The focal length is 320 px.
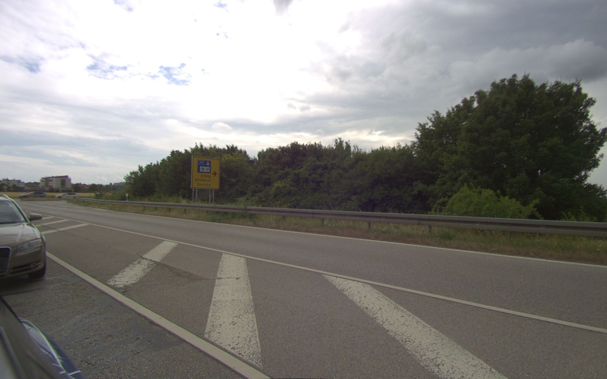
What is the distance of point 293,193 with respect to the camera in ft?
81.9

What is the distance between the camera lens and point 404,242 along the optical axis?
28.5 feet

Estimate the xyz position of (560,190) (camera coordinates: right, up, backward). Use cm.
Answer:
(1201, -11, -1447)

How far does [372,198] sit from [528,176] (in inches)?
334

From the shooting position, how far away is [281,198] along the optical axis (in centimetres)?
2519

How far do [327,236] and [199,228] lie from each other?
221 inches

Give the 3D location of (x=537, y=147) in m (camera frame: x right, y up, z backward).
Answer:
(12.66, 2.09, -16.72)

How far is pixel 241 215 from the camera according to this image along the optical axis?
14.8m

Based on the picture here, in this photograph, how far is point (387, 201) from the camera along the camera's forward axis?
20.8 m

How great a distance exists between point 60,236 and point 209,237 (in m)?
5.52

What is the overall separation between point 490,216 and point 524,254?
9.71 feet

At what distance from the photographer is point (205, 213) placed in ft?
57.0

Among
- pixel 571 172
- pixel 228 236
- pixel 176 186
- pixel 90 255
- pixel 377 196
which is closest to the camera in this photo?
pixel 90 255

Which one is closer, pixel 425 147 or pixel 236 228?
pixel 236 228

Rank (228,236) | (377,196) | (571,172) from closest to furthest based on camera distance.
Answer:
(228,236) → (571,172) → (377,196)

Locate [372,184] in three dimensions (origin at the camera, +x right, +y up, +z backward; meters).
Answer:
(5.28, 0.26, -22.67)

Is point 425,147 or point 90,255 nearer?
point 90,255

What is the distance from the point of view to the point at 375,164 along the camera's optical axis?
21.7 m

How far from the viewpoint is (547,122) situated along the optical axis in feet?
50.4

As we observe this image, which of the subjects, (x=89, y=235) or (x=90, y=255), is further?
(x=89, y=235)

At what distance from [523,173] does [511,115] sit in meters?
3.90

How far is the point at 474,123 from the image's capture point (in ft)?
55.7

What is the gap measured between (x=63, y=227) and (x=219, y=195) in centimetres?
1756
